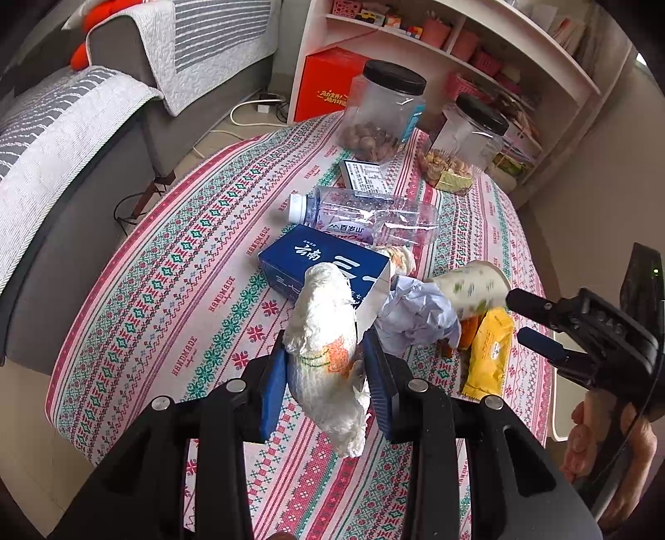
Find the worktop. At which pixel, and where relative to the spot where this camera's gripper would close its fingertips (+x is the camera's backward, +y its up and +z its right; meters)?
[166, 291], offset (-0.092, 0.018, -0.162)

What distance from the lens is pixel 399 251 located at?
0.270 meters

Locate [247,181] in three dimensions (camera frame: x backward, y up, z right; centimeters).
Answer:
(-31.3, 12.4, -10.7)

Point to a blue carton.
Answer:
(318, 257)

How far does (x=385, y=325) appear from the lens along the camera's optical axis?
224 millimetres

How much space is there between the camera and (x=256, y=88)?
33.49 inches

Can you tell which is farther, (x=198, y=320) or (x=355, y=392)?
(x=198, y=320)

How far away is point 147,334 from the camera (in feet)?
0.646

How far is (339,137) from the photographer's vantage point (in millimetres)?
390

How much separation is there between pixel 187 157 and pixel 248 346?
0.719 m

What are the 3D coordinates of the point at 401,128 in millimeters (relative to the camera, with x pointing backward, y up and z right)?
(-333, 222, 113)

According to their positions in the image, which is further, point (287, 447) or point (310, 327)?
point (287, 447)

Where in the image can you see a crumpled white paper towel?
(322, 349)

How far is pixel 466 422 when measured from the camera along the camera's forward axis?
0.062m

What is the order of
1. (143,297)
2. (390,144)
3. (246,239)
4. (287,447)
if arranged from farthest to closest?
(390,144), (246,239), (143,297), (287,447)

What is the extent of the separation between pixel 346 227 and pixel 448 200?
0.229 metres

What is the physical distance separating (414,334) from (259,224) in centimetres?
20.5

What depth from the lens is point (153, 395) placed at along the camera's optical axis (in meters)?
0.172

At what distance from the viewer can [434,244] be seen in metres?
0.330

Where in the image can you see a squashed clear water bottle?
(366, 216)

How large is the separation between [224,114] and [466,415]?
994mm
